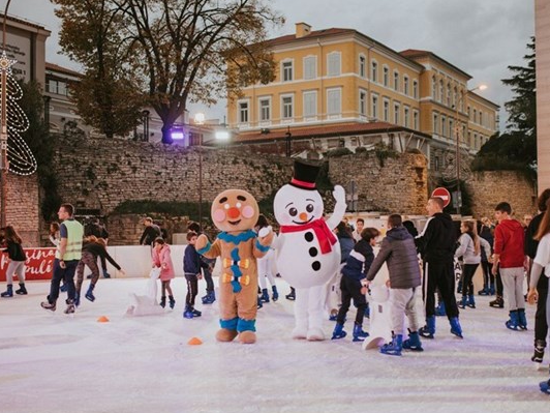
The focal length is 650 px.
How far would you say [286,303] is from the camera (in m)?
12.6

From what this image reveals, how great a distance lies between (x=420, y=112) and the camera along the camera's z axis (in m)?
62.8

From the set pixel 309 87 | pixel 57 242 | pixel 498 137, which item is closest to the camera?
pixel 57 242

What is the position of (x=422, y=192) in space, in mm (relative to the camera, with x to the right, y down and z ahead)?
(8476, -834, 37122)

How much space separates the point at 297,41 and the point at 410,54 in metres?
14.4

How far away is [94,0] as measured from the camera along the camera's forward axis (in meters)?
31.2

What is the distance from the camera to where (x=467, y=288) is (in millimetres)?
11731

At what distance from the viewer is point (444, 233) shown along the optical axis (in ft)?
27.0

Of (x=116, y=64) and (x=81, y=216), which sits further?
(x=116, y=64)

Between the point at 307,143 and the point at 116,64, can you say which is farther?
the point at 307,143

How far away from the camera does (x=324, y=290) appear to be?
27.3ft

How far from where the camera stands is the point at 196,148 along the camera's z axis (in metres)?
32.5

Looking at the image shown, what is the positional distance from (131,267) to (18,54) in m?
24.4

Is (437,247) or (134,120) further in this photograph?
(134,120)

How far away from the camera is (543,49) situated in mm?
16699

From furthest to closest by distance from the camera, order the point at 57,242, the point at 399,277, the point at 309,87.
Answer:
the point at 309,87
the point at 57,242
the point at 399,277

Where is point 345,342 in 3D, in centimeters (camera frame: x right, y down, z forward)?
(89, 170, 811)

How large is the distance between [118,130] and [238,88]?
700 centimetres

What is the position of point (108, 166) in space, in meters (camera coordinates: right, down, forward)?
(-7.20, -1.74, 28.56)

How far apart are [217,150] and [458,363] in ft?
92.2

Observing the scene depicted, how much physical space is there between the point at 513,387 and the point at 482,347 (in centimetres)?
201

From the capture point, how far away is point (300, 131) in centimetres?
4805

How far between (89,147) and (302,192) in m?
21.4
